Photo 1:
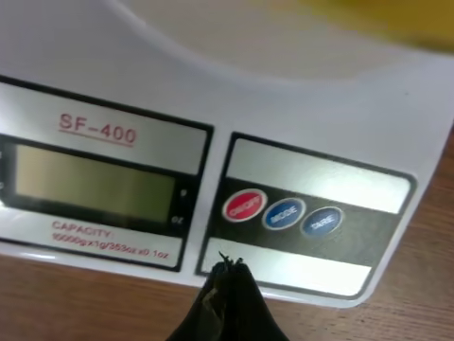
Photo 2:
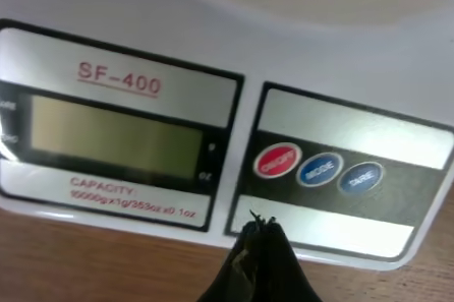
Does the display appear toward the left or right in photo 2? left
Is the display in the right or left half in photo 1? left
